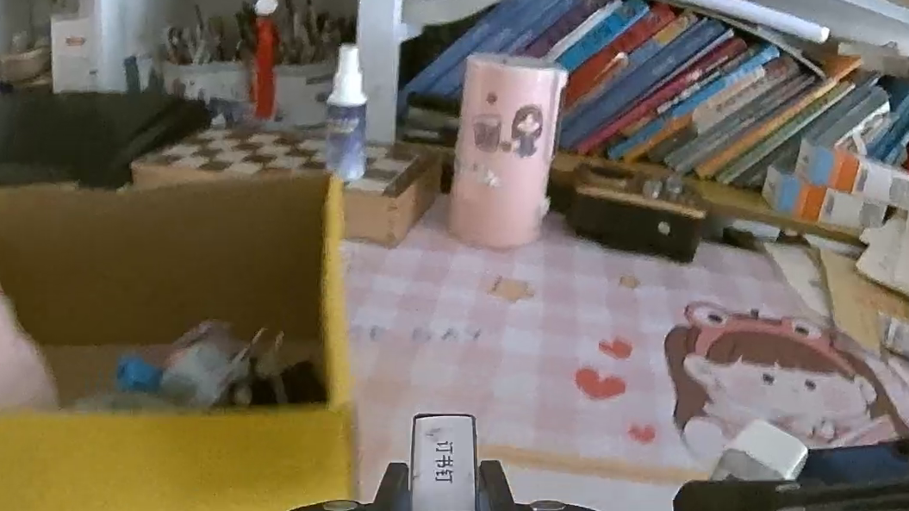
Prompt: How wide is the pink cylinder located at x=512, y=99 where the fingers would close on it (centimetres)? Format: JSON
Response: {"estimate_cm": 8.2}

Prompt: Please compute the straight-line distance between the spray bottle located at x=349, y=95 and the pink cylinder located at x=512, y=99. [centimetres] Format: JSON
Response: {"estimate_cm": 13.6}

